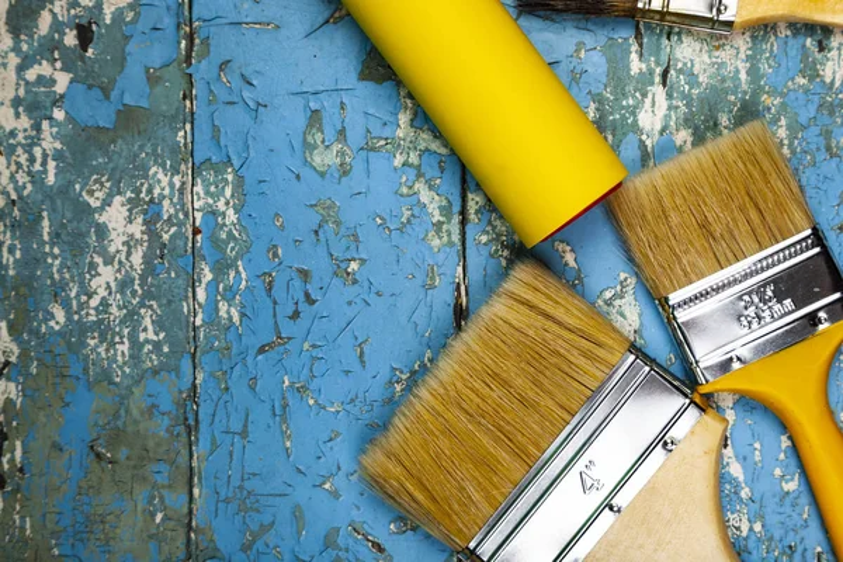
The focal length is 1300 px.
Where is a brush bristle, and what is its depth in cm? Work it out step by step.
Location: (493, 403)
Edges: (406, 513), (578, 297)
Apparent size = sqrt((578 - 406)**2 + (513 - 297)**2) = 276 px
Physical size ~ 10.2 cm
Depth = focal length * physical size / apparent size = 1300 * 10.2 / 276 = 48.0 cm
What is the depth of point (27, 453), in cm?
51.5
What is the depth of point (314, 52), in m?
0.51
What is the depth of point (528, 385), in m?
0.48
